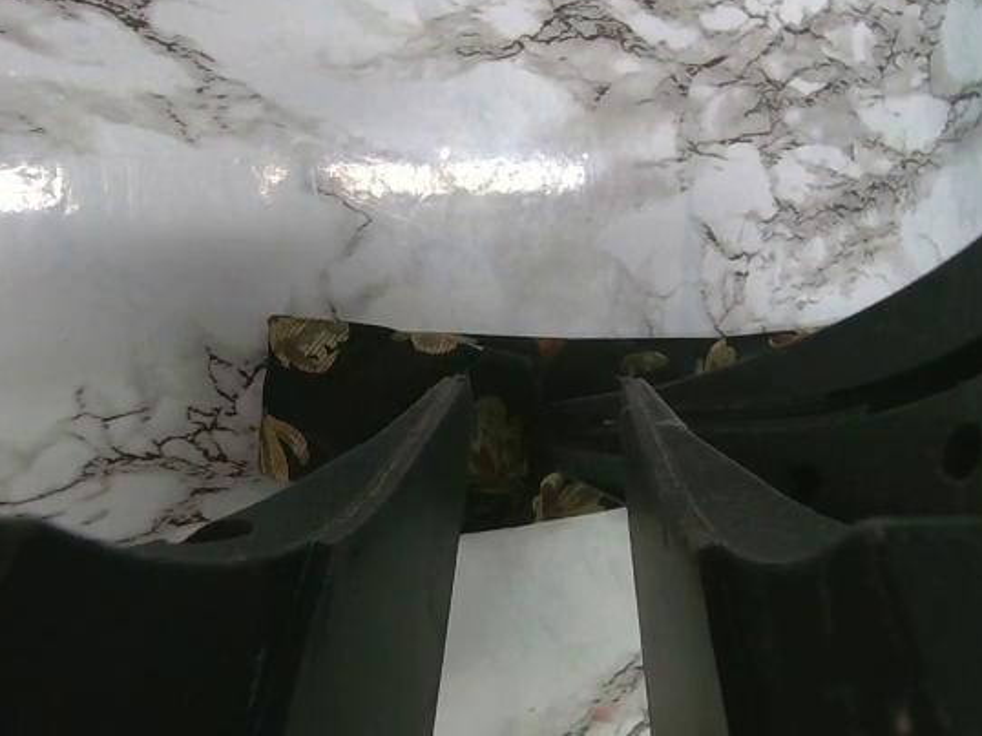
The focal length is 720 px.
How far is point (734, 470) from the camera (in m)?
0.095
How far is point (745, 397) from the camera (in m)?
0.140
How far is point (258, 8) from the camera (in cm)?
15.8
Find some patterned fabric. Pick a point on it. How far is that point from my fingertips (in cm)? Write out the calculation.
Where the fingertips would meet: pixel (541, 396), depth ≈ 14.9 cm
Patterned fabric: pixel (342, 378), depth ≈ 16.6 cm
Ahead = object depth − fingertip depth = 16.6 − 14.9 = 1.7 cm
Right of the fingertips ≈ -4.7 cm
Down from the fingertips ≈ -0.2 cm
Distance = √(ahead² + right² + down²) = √(1.7² + (-4.7)² + (-0.2)²) = 5.0 cm
